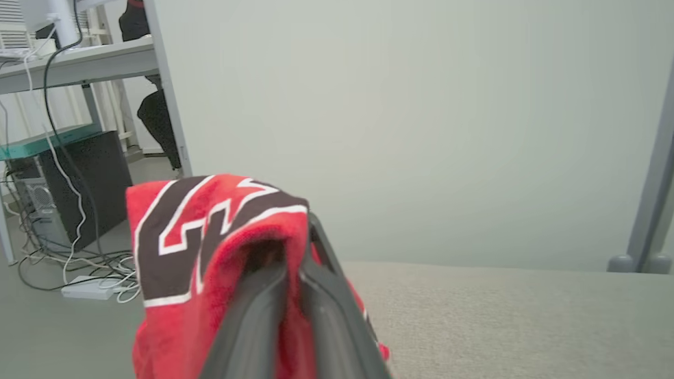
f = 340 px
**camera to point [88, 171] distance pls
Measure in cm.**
139.1

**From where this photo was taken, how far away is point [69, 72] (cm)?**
86.5

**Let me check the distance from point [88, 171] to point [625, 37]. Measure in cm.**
179.5

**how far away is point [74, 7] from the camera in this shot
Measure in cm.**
88.8

